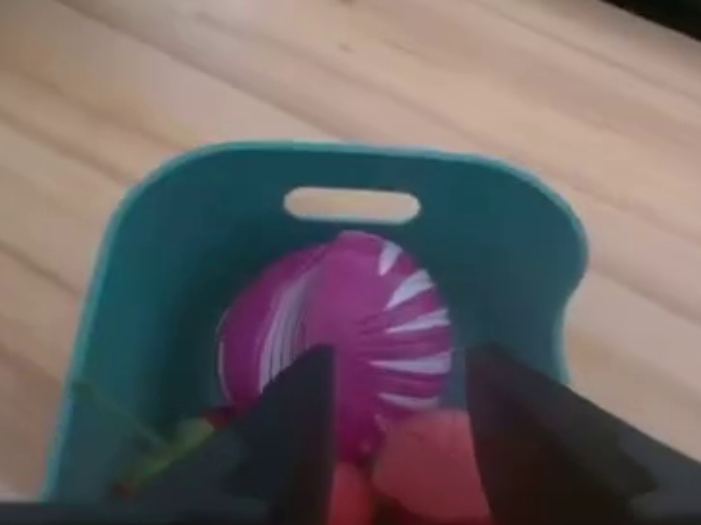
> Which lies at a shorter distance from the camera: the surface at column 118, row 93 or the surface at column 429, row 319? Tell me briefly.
Going with the surface at column 429, row 319.
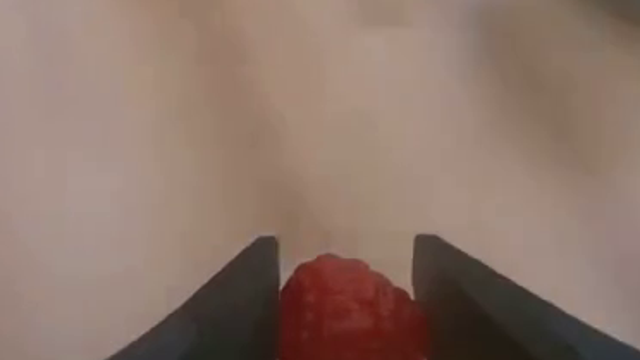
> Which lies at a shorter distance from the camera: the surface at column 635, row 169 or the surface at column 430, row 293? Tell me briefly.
Going with the surface at column 430, row 293.
